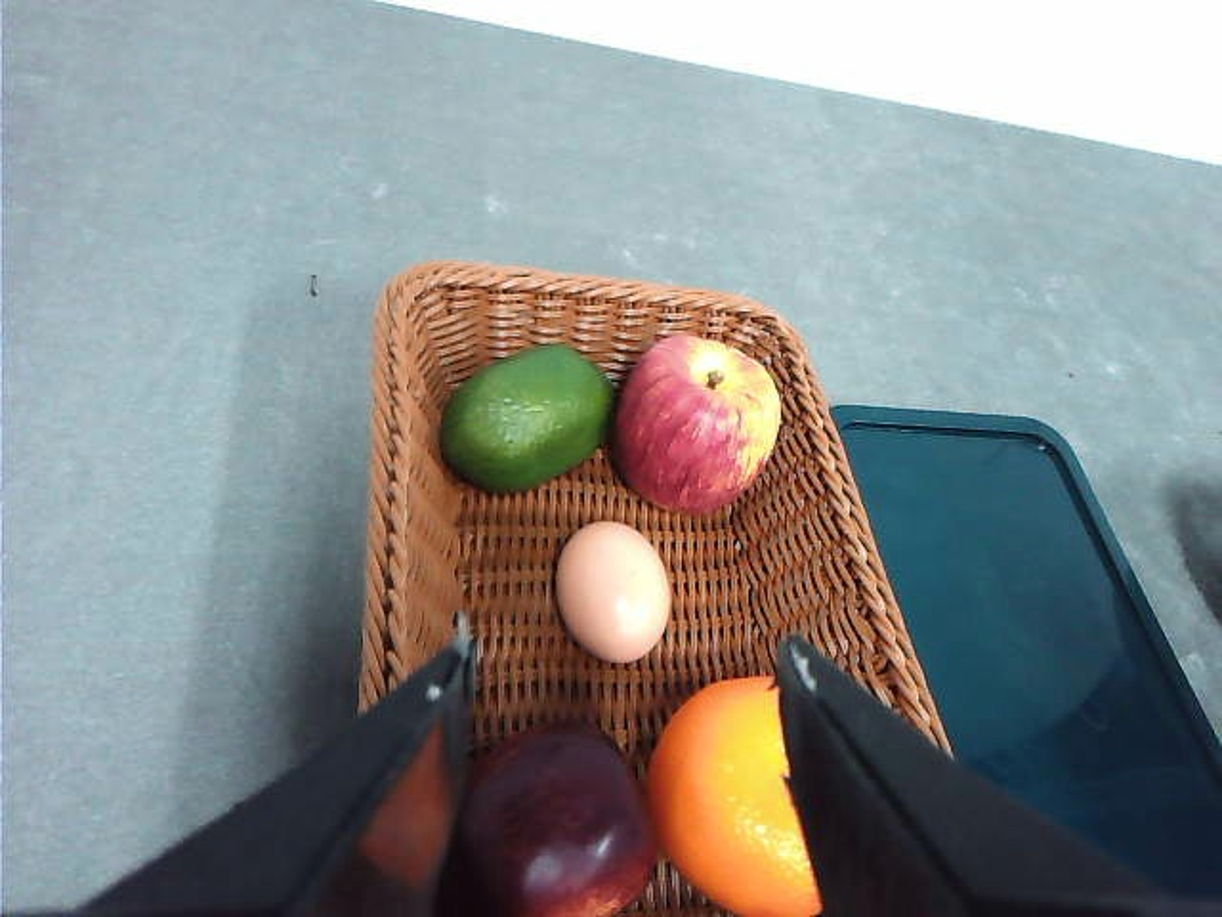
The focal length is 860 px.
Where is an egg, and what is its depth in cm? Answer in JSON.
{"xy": [615, 593], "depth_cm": 32.8}
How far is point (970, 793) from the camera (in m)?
0.08
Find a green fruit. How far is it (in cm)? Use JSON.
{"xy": [526, 415], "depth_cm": 34.8}
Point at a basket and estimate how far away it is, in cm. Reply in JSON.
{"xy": [411, 574], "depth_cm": 29.7}
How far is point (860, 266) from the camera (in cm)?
58.0
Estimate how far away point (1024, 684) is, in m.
0.41
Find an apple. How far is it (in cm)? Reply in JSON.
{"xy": [695, 423], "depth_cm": 35.1}
